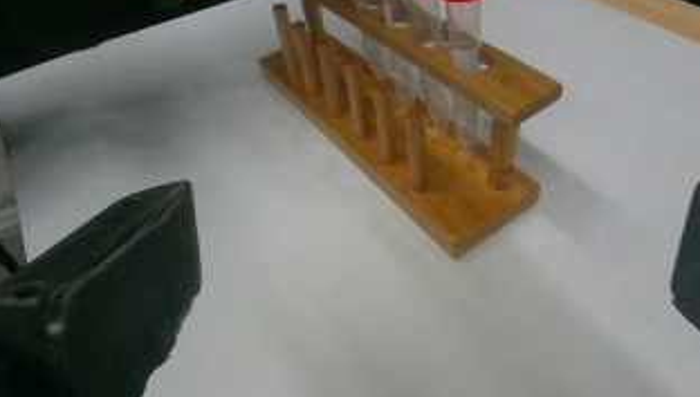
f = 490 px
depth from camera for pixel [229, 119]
roughly 37.9 cm
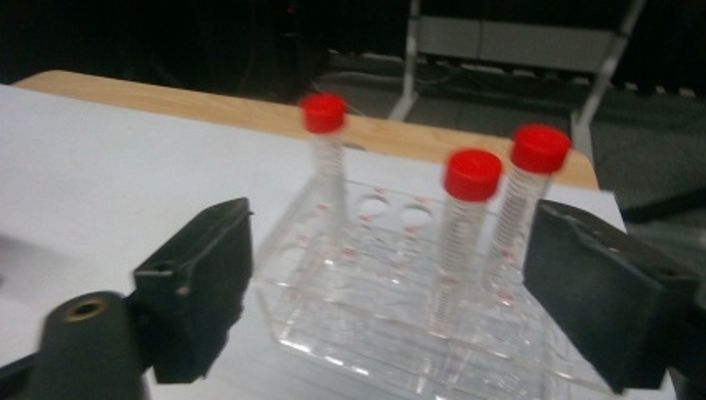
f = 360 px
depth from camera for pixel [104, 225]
roughly 29.1 cm
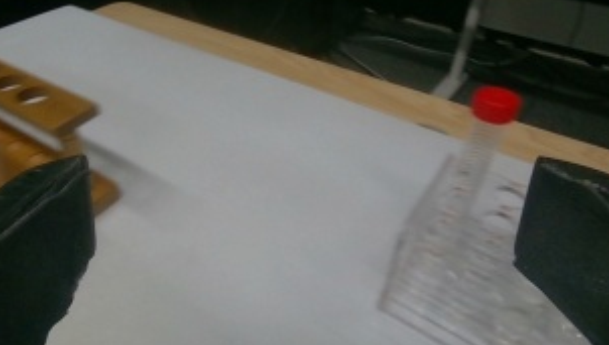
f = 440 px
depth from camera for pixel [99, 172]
roughly 32.6 cm
